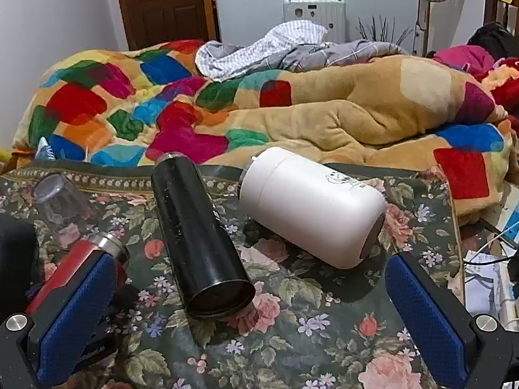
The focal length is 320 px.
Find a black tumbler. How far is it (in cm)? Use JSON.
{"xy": [213, 281], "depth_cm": 23.0}
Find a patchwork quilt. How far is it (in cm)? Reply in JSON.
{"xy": [101, 107], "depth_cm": 74.5}
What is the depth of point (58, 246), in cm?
35.0
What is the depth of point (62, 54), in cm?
177.1
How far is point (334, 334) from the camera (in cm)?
23.7
